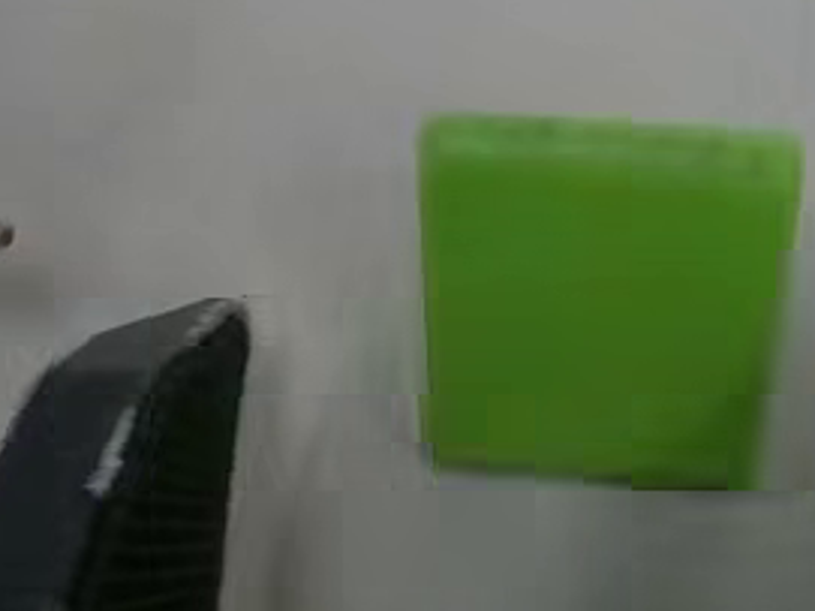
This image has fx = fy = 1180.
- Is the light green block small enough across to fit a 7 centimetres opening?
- yep
